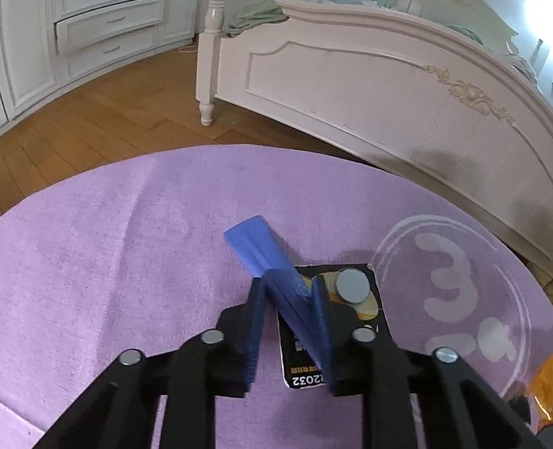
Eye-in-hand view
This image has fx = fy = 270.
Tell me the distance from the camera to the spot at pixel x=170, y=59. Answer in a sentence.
From where the picture was taken, the spot at pixel x=170, y=59 is about 171cm away.

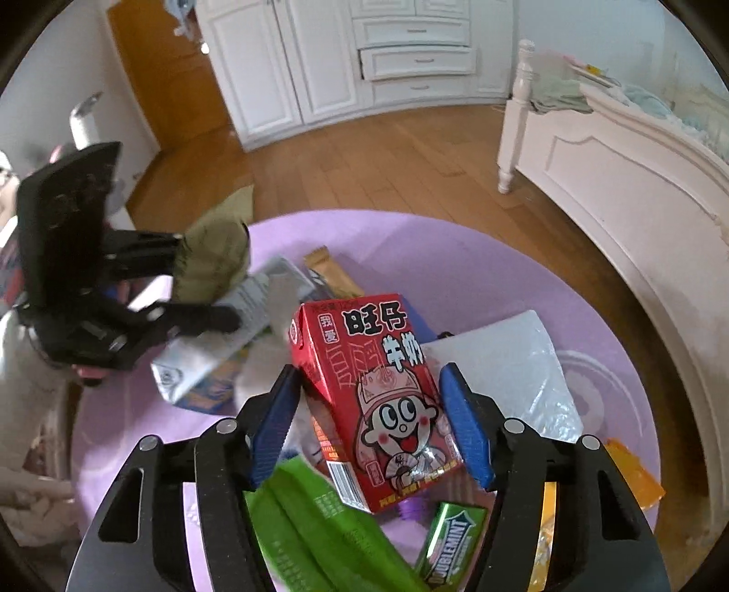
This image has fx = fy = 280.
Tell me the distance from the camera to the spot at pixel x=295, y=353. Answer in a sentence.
From where the picture was taken, the spot at pixel x=295, y=353 is about 13cm away.

